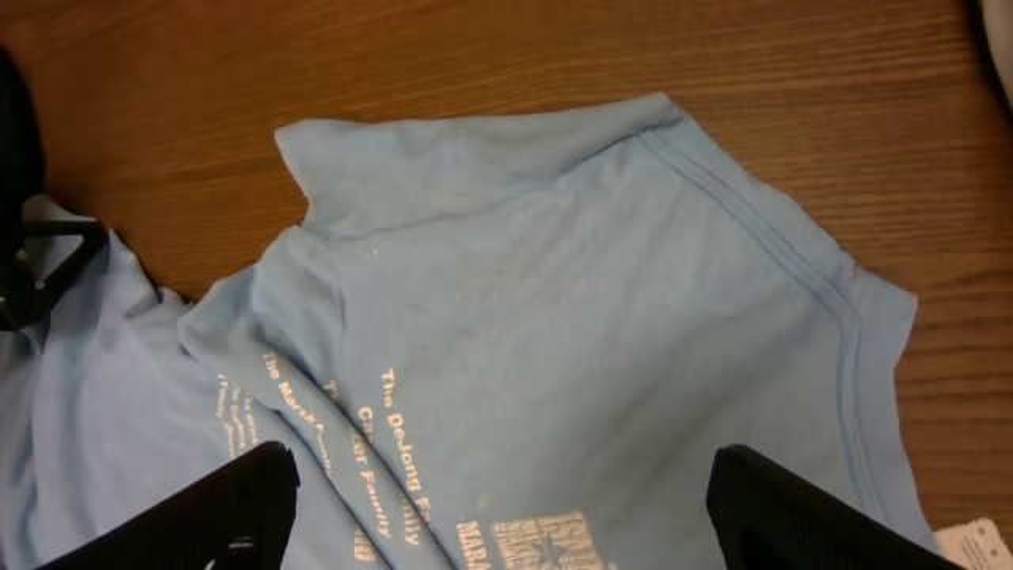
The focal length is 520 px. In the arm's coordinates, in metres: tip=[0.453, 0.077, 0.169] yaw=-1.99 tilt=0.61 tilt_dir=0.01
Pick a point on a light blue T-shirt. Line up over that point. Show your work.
Light blue T-shirt: pixel (550, 309)
Going straight down, the gripper lands at: (599, 390)
Gap right in the image ≈ -0.025 m
Gap up in the image ≈ 0.042 m
Image right, in the arm's axes = (cos(yaw), sin(yaw)) = (cos(-1.99), sin(-1.99)) = (-0.407, -0.913)
Image up, in the arm's axes = (-sin(yaw), cos(yaw)) = (0.913, -0.407)
Move = gap right * image right + gap up * image up = -0.025 * (-0.407, -0.913) + 0.042 * (0.913, -0.407) = (0.049, 0.006) m
Goal = tip + move = (0.453, 0.077) + (0.049, 0.006) = (0.502, 0.083) m
Distance to move = sqrt(0.049^2 + 0.006^2) = 0.049 m
Already lined up (within 0.02 m)? 0.049 >= 0.02, so no
